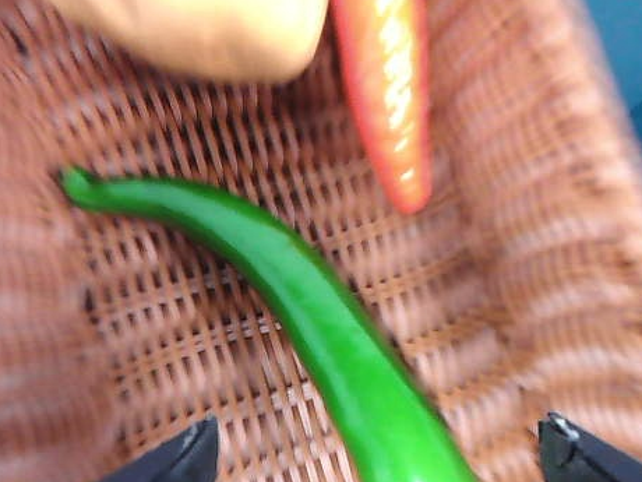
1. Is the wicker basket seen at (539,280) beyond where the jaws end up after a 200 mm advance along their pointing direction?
no
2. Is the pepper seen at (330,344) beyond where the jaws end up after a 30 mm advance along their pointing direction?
yes
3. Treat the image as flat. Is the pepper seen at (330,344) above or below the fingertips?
above
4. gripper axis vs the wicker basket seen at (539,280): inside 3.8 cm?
no
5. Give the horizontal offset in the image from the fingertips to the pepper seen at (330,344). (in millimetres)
left by 16 mm
